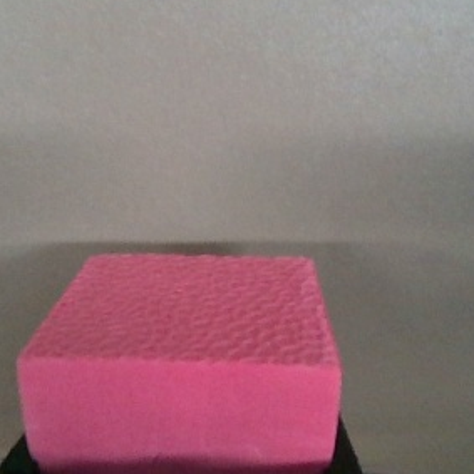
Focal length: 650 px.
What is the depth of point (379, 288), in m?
0.23
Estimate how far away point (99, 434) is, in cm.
12.0
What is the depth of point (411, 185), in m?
0.22
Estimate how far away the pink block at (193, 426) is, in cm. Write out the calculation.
Physical span ≈ 5.7 cm
Opposite edges: (25, 426), (335, 426)
Span in the image = 335 − 25 = 310 px
Depth = focal length × physical span ÷ span in the image = 650 × 5.7 ÷ 310 = 12.0 cm
